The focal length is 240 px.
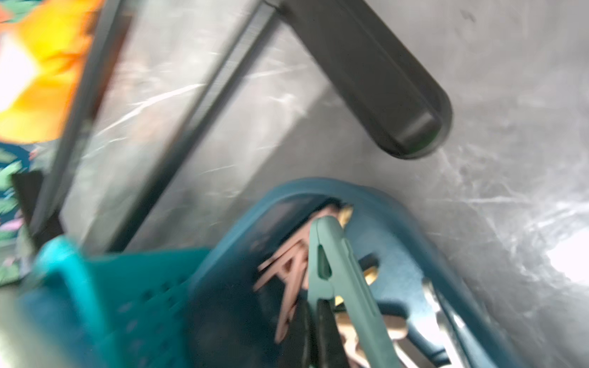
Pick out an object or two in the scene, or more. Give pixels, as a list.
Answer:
- mint clothespin (345,284)

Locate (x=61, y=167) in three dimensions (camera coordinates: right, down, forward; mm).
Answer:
(-343, -23, 371)

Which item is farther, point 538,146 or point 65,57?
point 65,57

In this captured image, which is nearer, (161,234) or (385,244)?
(385,244)

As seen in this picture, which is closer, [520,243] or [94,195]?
[520,243]

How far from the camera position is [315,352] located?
70mm

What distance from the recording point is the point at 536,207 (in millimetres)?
103

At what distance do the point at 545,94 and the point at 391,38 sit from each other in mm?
71

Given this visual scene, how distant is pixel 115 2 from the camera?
9.16 inches

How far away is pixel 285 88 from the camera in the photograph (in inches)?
6.56

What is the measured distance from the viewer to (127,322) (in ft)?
0.434

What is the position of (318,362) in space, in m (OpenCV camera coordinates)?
(0.007, 0.045, 0.065)

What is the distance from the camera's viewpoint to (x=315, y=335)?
0.078 meters

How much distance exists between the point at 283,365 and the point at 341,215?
9.7 cm

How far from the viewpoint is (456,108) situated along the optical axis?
4.57 inches

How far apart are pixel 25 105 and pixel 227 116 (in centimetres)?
25.8

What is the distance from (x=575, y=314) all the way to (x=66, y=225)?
0.633m

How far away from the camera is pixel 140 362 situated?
0.424ft
